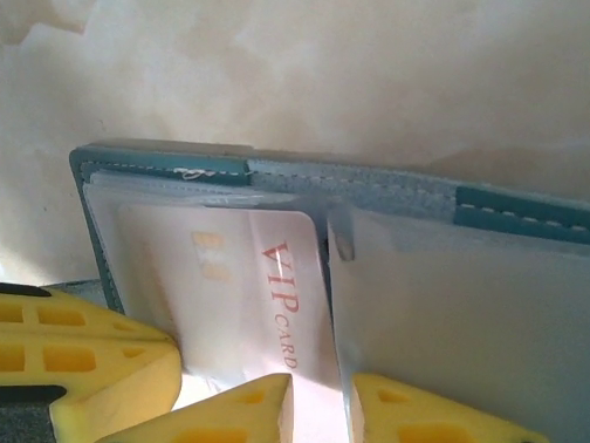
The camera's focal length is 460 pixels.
front-most of the pale credit card near [279, 299], the point at [82, 266] = pale credit card near [279, 299]
the point at [509, 184] z distance from camera (cm) = 7
3D distance between the pale credit card near [279, 299] and the point at [509, 184] (cm) = 5
